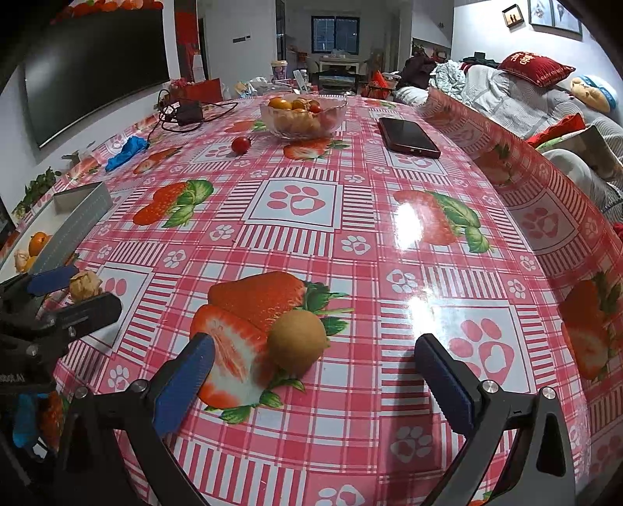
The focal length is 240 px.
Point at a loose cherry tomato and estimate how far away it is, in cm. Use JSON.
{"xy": [240, 145], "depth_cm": 26.2}
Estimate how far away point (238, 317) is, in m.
0.123
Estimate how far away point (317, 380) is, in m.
0.102
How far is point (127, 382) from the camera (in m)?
0.091
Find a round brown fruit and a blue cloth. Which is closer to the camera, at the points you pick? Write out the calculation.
Round brown fruit: pixel (298, 341), depth ≈ 9.3 cm
Blue cloth: pixel (127, 153), depth ≈ 32.8 cm
Depths: 9.3 < 32.8
Closer: round brown fruit
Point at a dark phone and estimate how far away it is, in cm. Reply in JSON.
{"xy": [408, 137], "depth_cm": 29.7}
